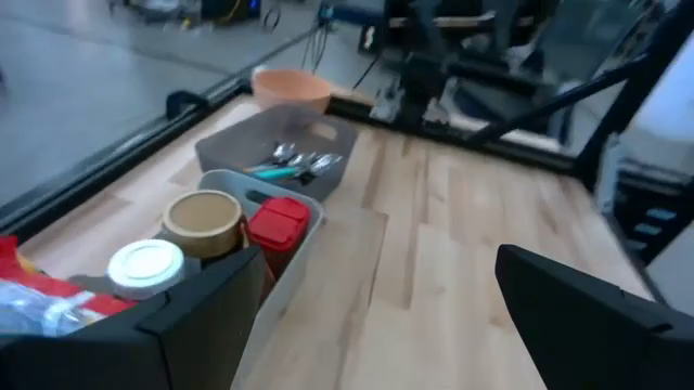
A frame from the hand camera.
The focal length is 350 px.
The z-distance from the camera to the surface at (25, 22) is three thousand one hundred eighty millimetres.
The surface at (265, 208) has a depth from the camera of three hundred thirty-seven millimetres.
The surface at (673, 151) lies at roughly six hundred eighty-eight millimetres from the camera.
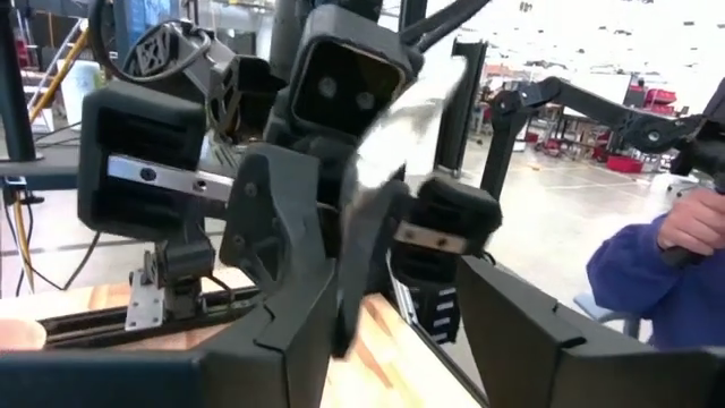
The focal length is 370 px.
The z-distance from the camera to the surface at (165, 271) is five hundred thirty-four millimetres.
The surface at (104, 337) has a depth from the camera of five hundred thirty-nine millimetres.
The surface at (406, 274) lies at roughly two hundred five millimetres from the camera.
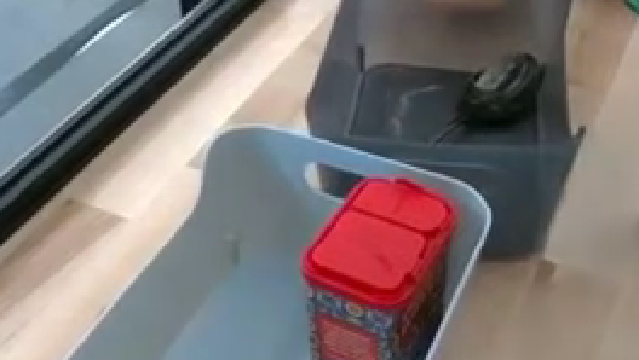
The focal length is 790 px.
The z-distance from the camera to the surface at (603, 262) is four hundred twenty-two millimetres.
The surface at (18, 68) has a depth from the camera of two thousand two hundred thirty-three millimetres.
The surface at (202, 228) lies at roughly three hundred eighty-seven millimetres from the camera.
